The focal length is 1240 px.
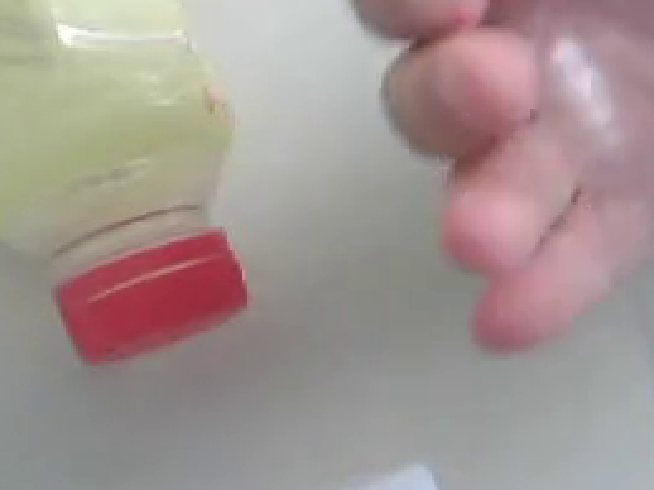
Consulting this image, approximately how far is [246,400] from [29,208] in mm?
82

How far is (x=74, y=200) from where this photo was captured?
27.5cm

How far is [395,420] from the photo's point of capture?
334 millimetres

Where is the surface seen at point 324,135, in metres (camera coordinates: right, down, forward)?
(0.000, -0.030, 0.346)

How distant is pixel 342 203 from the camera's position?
0.343 m

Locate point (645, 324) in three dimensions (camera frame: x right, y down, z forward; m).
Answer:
(0.092, 0.023, 0.350)

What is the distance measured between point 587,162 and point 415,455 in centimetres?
15.7

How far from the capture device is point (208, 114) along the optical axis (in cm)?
28.5

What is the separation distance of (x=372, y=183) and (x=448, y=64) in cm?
16.9

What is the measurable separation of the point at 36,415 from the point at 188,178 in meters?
0.078

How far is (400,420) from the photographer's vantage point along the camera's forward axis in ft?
1.096

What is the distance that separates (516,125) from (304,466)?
0.549ft

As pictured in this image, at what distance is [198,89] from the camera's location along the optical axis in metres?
0.284

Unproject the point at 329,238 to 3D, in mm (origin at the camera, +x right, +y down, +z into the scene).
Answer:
(1, -2, 340)

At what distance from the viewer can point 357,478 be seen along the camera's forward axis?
0.329 metres

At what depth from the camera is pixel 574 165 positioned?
0.192 m

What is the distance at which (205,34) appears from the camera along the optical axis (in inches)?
13.61
